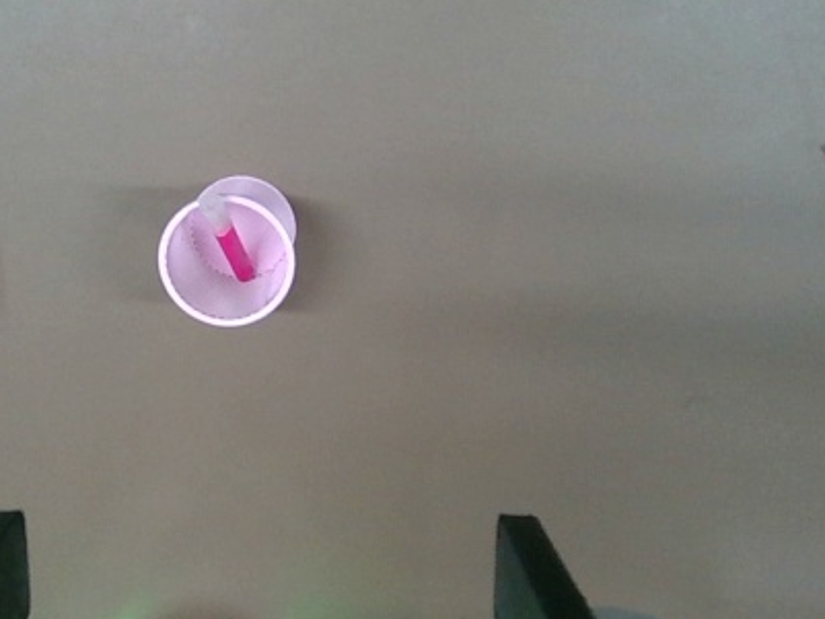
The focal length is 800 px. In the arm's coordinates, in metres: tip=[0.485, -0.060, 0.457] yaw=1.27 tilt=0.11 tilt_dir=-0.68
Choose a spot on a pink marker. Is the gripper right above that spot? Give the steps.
Pink marker: pixel (212, 206)
Spot straight below the gripper: (324, 226)
Offset right in the picture ~ -0.067 m
Offset up in the picture ~ 0.031 m
Picture right, in the arm's axes = (cos(yaw), sin(yaw)) = (cos(1.27), sin(1.27)) = (0.296, 0.955)
Picture up, in the arm's axes = (-sin(yaw), cos(yaw)) = (-0.955, 0.296)
Move = offset right * picture right + offset up * picture up = -0.067 * (0.296, 0.955) + 0.031 * (-0.955, 0.296) = (-0.049, -0.055) m
Target = tip + move = (0.485, -0.060) + (-0.049, -0.055) = (0.436, -0.115) m
Length of the move = sqrt((-0.049)**2 + (-0.055)**2) = 0.074 m
Lined up (within 0.02 m)? 0.074 >= 0.02, so no
